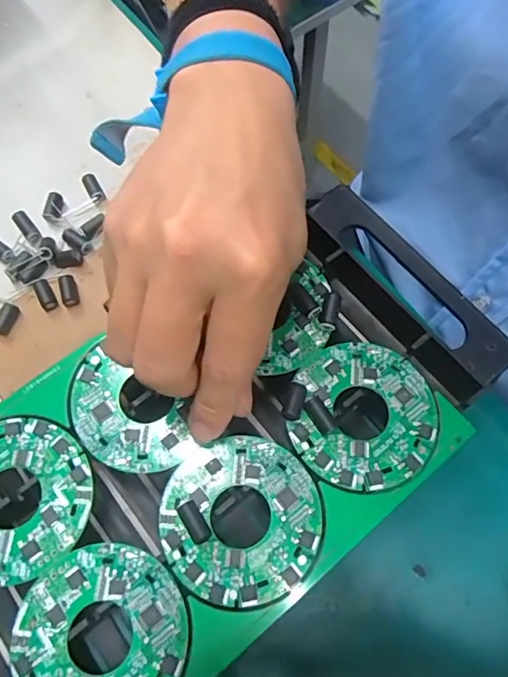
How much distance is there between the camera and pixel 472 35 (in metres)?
0.266

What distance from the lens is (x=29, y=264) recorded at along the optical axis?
0.305 meters

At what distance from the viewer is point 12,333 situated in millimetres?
296

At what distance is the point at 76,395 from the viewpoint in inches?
9.75

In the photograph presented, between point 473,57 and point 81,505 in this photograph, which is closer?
point 81,505

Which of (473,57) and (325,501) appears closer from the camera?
(325,501)

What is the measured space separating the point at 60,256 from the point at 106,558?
0.173m

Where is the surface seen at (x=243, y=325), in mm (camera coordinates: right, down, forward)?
(-4, -5, 197)

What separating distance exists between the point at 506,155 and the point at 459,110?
0.037 meters

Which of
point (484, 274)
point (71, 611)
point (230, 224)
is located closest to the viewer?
point (230, 224)

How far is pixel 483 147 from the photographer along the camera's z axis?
0.296m

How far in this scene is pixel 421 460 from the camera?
0.238 meters

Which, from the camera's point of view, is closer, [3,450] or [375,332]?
[3,450]

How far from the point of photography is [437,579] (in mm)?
249

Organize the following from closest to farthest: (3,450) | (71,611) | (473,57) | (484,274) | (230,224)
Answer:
(230,224)
(71,611)
(3,450)
(473,57)
(484,274)

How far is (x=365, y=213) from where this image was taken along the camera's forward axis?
0.992ft

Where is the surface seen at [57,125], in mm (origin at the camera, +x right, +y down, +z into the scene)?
(-133, -145, 361)

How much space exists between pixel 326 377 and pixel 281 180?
3.75 inches

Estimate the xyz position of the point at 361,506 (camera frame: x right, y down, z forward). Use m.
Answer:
(0.047, 0.073, 0.230)

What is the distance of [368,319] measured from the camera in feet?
0.980

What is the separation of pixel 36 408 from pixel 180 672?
12.7 centimetres

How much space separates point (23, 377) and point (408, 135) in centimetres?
27.1

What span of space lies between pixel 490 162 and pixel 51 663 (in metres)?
0.322
